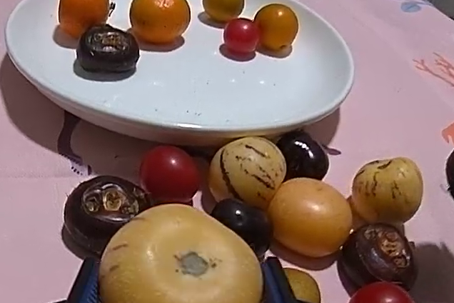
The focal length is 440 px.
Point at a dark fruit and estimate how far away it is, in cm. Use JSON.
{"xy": [105, 201], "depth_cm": 19.9}
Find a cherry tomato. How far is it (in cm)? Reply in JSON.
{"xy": [168, 172], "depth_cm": 21.7}
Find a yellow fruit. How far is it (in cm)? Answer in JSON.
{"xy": [180, 282], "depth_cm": 10.3}
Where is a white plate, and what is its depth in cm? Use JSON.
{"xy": [195, 95], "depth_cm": 29.5}
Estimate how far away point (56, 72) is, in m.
0.293
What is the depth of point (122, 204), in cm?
20.0
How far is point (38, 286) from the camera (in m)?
0.182
